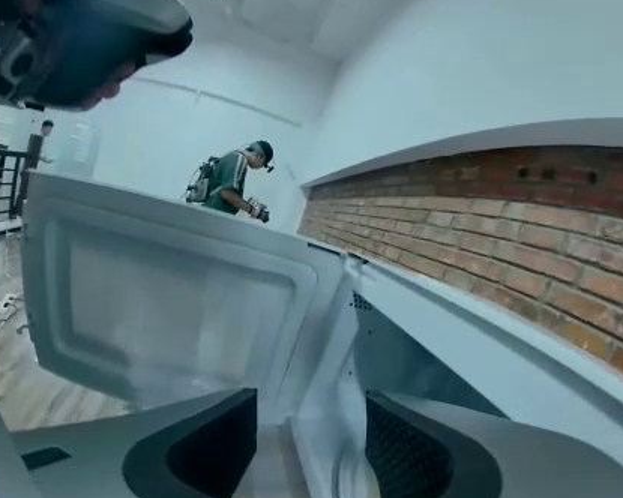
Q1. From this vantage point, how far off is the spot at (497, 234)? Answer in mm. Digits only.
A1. 530

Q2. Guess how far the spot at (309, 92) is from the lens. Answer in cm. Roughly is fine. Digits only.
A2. 250

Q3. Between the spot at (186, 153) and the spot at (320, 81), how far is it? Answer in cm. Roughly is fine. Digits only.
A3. 178

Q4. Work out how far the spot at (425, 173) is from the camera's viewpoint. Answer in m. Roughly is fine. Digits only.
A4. 0.90

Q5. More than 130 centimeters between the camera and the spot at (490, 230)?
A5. no

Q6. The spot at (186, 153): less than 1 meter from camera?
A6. no

